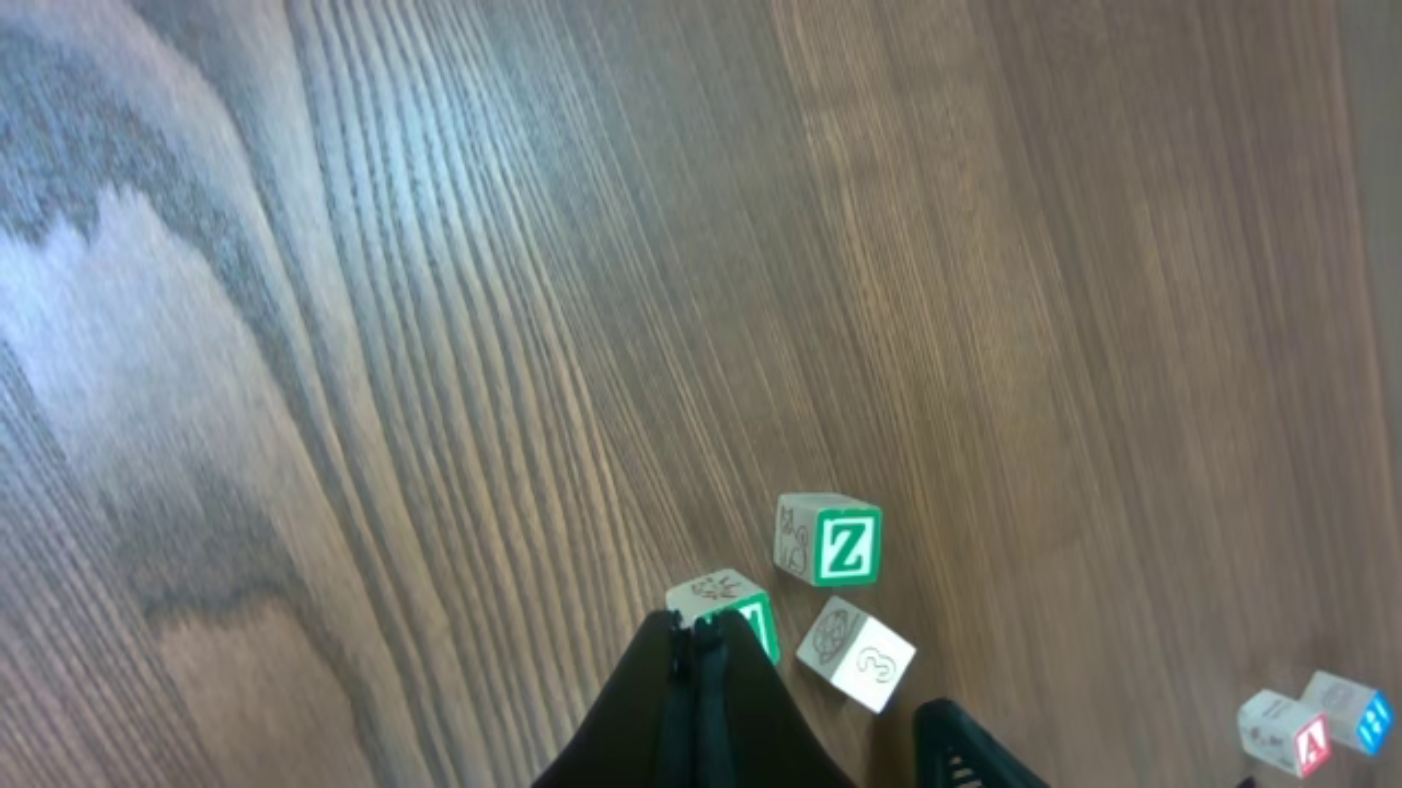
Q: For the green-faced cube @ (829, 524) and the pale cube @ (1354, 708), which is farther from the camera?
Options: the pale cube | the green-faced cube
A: the pale cube
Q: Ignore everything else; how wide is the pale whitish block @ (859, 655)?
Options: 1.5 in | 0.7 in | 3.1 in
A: 1.5 in
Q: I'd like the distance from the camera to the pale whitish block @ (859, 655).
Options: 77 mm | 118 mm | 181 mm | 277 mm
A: 277 mm
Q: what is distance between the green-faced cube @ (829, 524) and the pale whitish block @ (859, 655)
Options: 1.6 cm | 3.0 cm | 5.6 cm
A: 5.6 cm
